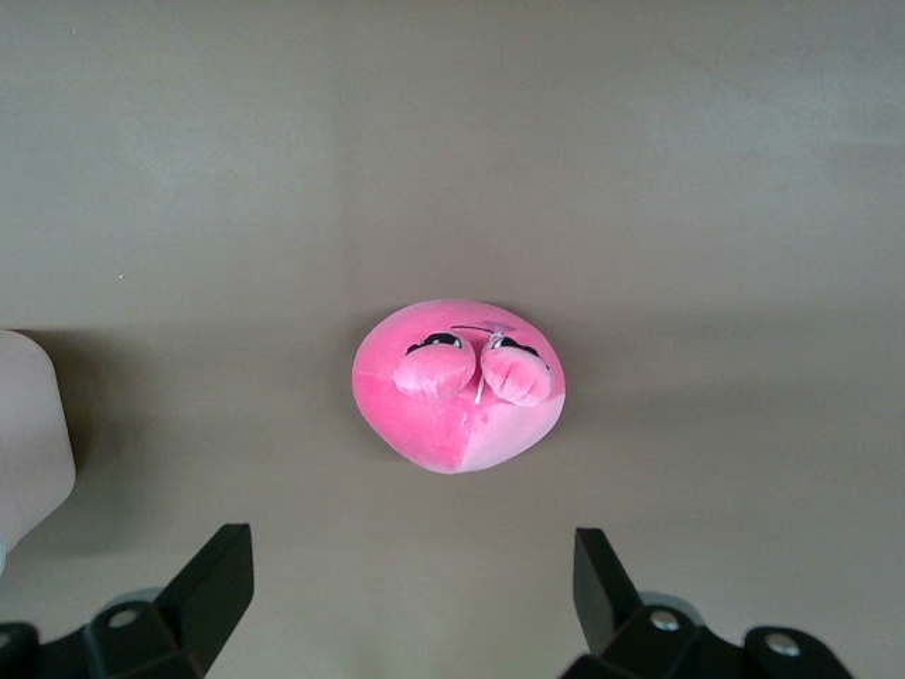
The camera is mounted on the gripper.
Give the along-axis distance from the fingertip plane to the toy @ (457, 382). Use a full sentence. The forward distance from the fingertips along the gripper's pointing direction to the toy @ (457, 382) is 0.202 m.
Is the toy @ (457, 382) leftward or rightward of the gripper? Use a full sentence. To line up with the toy @ (457, 382), the gripper must shift right.
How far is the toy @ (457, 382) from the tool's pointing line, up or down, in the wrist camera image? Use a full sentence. In the gripper frame, the vertical correction needed to align with the toy @ (457, 382) is 0.009 m up.
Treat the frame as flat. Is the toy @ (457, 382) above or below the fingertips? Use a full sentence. In the frame, the toy @ (457, 382) is above the fingertips.
